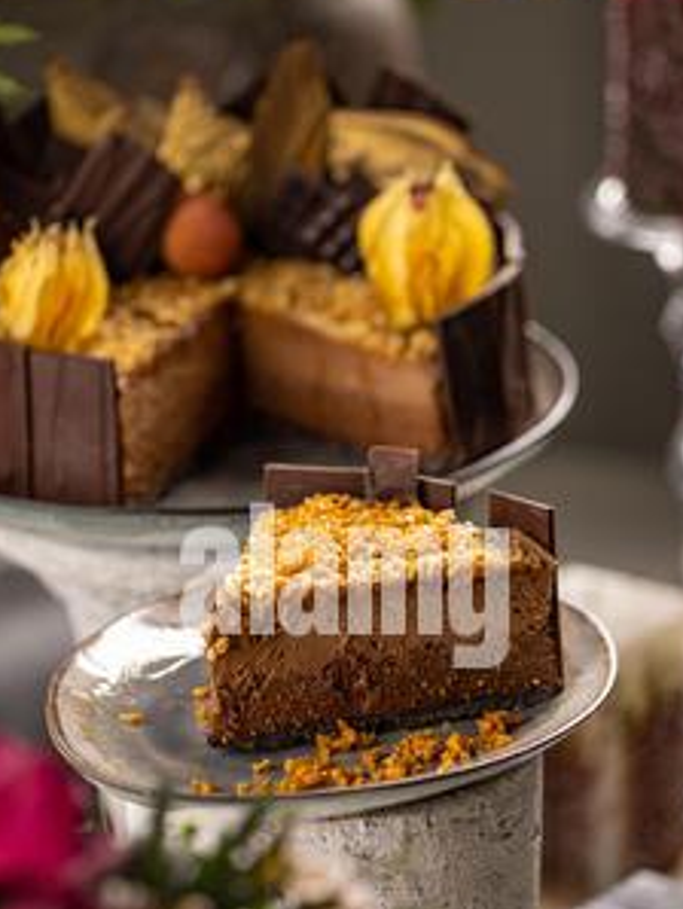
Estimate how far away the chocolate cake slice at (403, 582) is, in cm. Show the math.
Edge pixels: (205, 607), (559, 607)
Real size ≈ 11.1 cm
Size in the image = 559 - 205 = 354 px
Focal length ≈ 4050 px
Depth = focal length * real size / size in the image = 4050 * 11.1 / 354 = 127.0 cm
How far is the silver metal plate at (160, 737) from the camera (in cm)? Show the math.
Edge pixels: (45, 705), (604, 702)
Real size ≈ 17.6 cm
Size in the image = sqrt((604 - 45)^2 + (705 - 702)^2) = 559 px
Depth = focal length * real size / size in the image = 4050 * 17.6 / 559 = 127.5 cm
